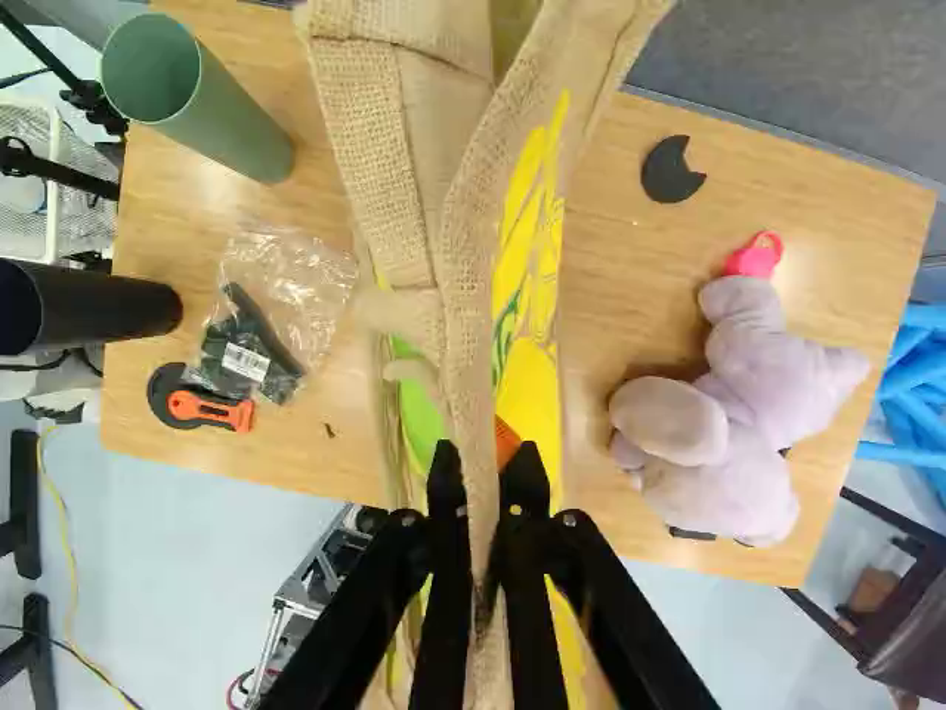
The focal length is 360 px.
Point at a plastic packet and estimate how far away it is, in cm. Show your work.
Position in the image: (284, 284)
Opposite edges: (246, 397), (300, 234)
Span in the image = √((300 − 246)² + (397 − 234)²) = 172 px
True span ≈ 22.4 cm
Depth = focal length × true span ÷ span in the image = 360 × 22.4 ÷ 172 = 46.9 cm
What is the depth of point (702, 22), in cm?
35.3
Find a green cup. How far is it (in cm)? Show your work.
Position in the image: (163, 77)
Opposite edges: (169, 137), (229, 73)
Span in the image = √((229 − 169)² + (137 − 73)²) = 88 px
True span ≈ 7.5 cm
Depth = focal length × true span ÷ span in the image = 360 × 7.5 ÷ 88 = 30.7 cm
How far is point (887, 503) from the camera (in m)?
1.297
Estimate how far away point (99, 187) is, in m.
0.445
